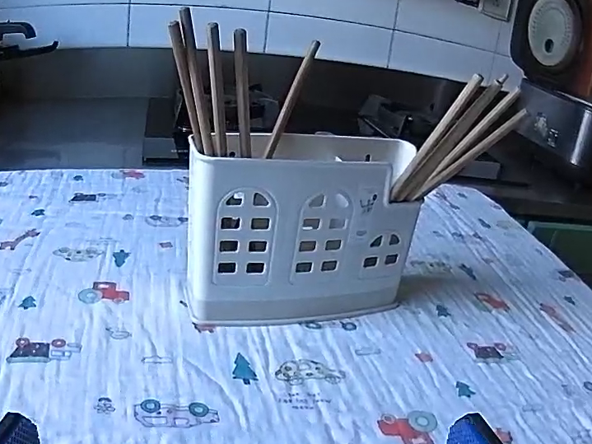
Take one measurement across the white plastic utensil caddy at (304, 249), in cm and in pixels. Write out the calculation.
Real size ≈ 15.9 cm
Opposite edges: (304, 135), (304, 321)
Size in the image = 321 − 135 = 186 px
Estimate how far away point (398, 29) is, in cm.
116.4
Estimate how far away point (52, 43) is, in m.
1.068
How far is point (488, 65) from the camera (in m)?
1.238
